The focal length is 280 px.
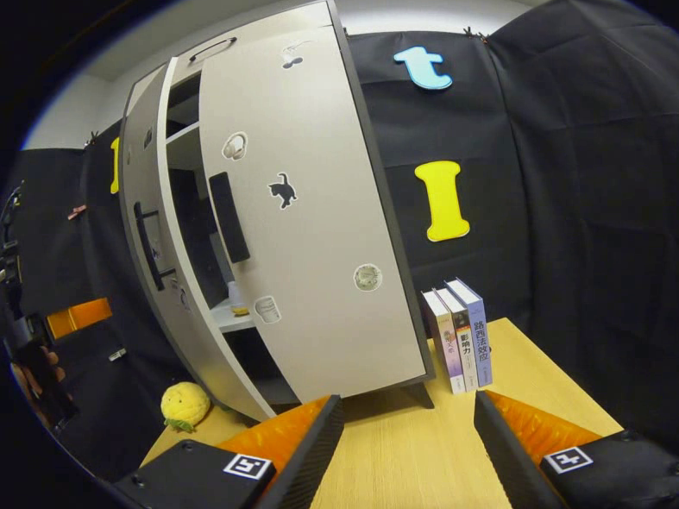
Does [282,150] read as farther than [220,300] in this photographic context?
No

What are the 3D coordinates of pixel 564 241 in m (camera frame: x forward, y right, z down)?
(0.696, 0.745, -0.066)

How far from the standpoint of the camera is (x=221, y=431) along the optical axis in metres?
0.56

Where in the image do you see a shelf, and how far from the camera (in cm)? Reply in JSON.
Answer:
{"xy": [228, 320], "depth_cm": 51.3}

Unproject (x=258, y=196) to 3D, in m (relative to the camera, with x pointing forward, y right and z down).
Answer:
(0.400, -0.127, -0.100)

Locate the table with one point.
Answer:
(400, 493)

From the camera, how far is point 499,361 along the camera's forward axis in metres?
0.55

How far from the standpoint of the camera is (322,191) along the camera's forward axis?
1.303 ft

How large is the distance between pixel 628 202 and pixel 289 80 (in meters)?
0.85

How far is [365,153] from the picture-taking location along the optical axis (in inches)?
15.23

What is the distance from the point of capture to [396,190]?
0.81 meters

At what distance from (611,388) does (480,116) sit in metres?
1.24

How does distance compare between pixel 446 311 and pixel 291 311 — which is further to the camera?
pixel 446 311

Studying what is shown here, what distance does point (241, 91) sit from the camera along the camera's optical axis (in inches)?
14.63

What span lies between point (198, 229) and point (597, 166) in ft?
3.80

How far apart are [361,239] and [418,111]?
2.239 ft

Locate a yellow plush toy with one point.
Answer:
(185, 405)

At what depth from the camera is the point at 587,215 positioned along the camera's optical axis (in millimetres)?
571

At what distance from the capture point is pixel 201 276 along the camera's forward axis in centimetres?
67.2

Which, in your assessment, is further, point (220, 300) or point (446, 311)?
point (220, 300)
